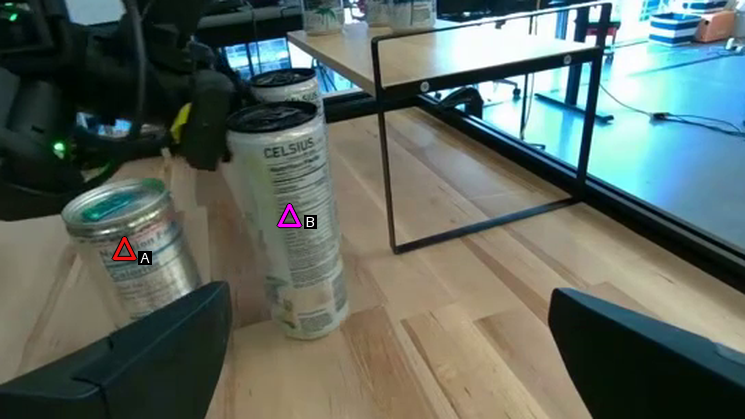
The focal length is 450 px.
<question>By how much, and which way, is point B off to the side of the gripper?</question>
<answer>5.1 centimeters left</answer>
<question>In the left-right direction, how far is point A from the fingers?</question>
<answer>12.8 centimeters left</answer>
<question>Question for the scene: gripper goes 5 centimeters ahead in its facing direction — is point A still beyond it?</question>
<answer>Yes</answer>
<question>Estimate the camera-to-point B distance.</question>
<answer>~26.1 centimeters</answer>
